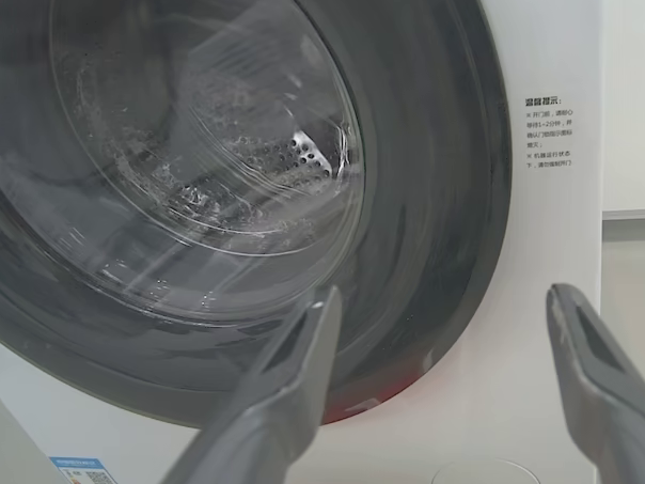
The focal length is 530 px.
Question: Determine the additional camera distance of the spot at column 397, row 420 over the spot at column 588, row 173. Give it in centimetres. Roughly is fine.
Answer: Roughly 15 centimetres farther from the camera.

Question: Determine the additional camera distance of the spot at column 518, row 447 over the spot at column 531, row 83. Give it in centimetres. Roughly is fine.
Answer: Roughly 14 centimetres farther from the camera.

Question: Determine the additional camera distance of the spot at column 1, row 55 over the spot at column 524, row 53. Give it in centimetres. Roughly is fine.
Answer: Roughly 13 centimetres farther from the camera.

